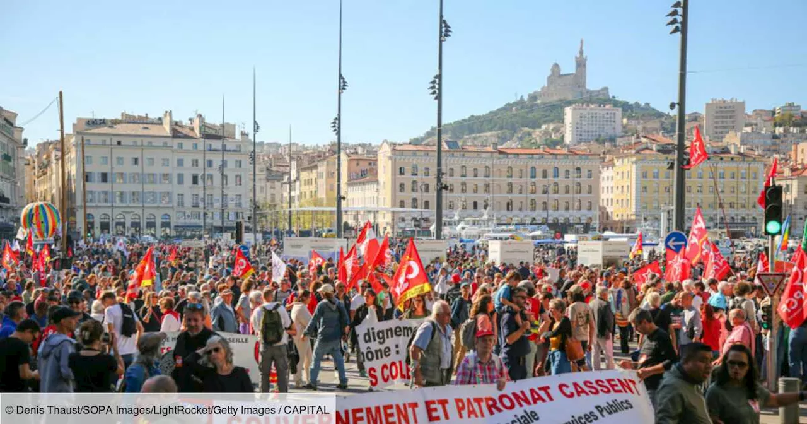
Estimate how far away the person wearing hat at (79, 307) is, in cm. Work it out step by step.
Endpoints: (71, 290), (84, 321)
Real size ~ 34.8 cm
Size in the image = sqrt((84 - 71)**2 + (321 - 290)**2) = 34 px
Focal length ~ 930 px
Depth = focal length * real size / size in the image = 930 * 34.8 / 34 = 951.9 cm
